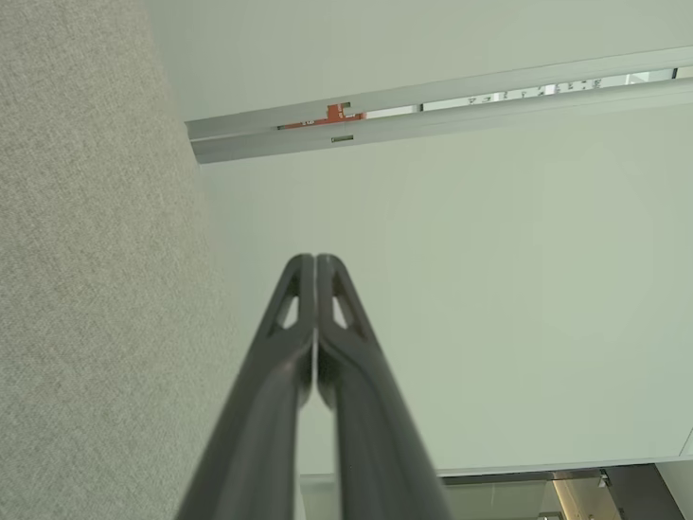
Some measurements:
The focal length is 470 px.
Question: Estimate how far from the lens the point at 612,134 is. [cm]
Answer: About 73.8 cm

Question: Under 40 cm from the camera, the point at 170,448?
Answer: Yes

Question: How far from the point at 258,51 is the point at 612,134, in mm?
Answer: About 555 mm

